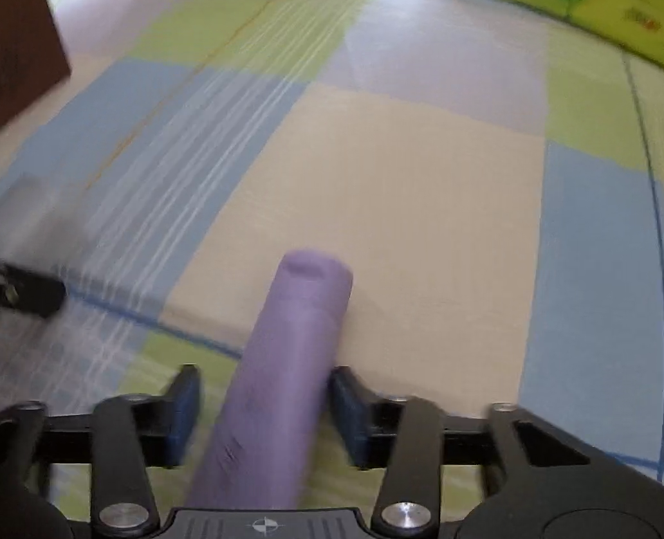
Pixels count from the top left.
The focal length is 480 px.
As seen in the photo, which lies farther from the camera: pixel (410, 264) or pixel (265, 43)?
pixel (265, 43)
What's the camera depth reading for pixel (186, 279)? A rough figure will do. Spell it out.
twenty centimetres
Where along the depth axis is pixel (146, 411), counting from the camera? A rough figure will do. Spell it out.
nine centimetres
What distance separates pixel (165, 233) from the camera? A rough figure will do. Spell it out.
twenty-one centimetres
